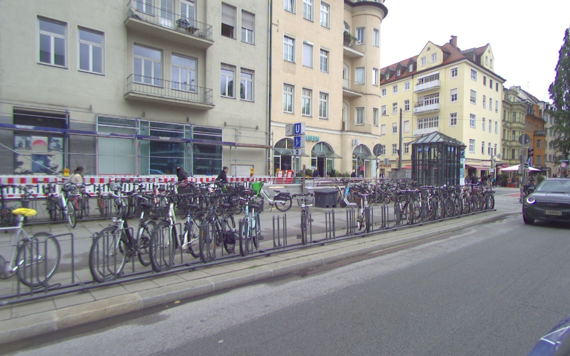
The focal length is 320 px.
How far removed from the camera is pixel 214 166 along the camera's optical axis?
20839 mm

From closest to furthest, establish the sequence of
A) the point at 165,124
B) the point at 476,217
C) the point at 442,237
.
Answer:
the point at 442,237 → the point at 476,217 → the point at 165,124

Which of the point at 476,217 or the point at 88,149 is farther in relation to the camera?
the point at 88,149

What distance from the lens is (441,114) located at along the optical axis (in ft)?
161

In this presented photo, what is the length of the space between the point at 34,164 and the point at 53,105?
2933 millimetres

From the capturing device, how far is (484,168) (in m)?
46.3

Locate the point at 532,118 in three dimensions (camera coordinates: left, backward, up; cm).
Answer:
(-5182, -6687, 1187)

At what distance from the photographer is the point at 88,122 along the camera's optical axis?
17.1m

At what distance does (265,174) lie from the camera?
24103mm

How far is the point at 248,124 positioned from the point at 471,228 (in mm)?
16809

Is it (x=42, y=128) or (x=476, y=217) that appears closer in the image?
(x=476, y=217)

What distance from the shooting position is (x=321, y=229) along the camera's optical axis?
8.77m

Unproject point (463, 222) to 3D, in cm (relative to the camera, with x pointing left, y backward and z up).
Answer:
(-542, -974, -130)

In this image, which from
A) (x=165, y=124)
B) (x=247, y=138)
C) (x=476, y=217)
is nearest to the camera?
(x=476, y=217)

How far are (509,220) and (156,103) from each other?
18155mm

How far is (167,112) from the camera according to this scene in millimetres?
19591

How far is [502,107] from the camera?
181 feet

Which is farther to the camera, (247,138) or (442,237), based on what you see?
(247,138)

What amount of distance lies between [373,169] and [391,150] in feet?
95.2

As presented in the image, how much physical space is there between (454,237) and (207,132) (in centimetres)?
1655

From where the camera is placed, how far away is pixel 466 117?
46106mm

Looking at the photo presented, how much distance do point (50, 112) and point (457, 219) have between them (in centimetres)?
1849

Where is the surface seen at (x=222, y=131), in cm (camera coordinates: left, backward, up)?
(416, -2167, 299)
